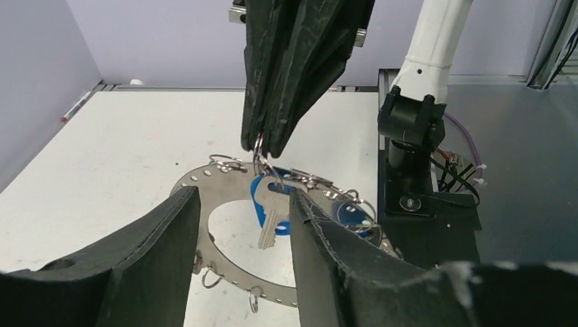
<question>What is the distance between the camera and the spot at pixel x=512, y=83? Roughly is fine. Answer in a sentence.</question>
<answer>Measured from the camera, the spot at pixel x=512, y=83 is 0.78 metres away.</answer>
<question>Please tell me whether the spot at pixel x=171, y=51 or the spot at pixel x=87, y=253 is farther from the camera. Answer in a sentence.</question>
<answer>Checking the spot at pixel x=171, y=51 against the spot at pixel x=87, y=253, the farther from the camera turns out to be the spot at pixel x=171, y=51.</answer>
<question>What's the straight distance from the spot at pixel x=512, y=83 over to the spot at pixel x=348, y=72? Roughly is fine. Answer in a sentence.</question>
<answer>Measured in 3D, the distance from the spot at pixel x=512, y=83 to the spot at pixel x=348, y=72 is 0.33 metres.</answer>
